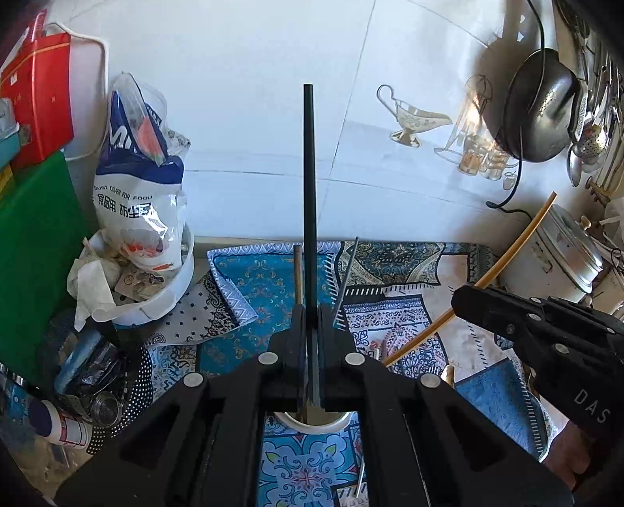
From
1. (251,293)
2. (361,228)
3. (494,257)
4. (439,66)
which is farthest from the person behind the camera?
(494,257)

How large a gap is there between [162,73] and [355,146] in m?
0.283

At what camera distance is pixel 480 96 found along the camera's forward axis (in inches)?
9.63

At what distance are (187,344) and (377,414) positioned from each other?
313mm

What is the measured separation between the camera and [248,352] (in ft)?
1.034

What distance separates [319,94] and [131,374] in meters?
0.421

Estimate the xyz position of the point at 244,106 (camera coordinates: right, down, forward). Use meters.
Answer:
(-0.085, -0.182, 0.254)

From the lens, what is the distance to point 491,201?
0.402m

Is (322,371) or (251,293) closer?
(322,371)

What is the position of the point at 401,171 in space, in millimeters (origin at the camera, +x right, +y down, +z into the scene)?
(141, -128, 346)

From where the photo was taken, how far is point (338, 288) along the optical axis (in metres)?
0.426

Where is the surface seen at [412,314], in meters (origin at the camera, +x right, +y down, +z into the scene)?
(0.185, 0.114, 0.412)

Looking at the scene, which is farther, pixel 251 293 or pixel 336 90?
pixel 251 293

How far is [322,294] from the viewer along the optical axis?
1.356 ft

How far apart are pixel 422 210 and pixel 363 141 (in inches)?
7.15

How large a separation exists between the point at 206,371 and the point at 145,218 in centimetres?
21.2

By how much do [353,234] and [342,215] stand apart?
5.0cm

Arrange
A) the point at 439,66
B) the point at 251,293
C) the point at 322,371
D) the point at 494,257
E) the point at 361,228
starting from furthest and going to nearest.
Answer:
1. the point at 494,257
2. the point at 361,228
3. the point at 251,293
4. the point at 439,66
5. the point at 322,371

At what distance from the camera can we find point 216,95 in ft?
0.772

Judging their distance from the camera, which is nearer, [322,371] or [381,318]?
[322,371]

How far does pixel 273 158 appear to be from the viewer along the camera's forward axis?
1.026 feet

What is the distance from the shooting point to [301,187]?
0.351 m

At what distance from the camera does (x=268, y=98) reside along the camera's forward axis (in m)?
0.250
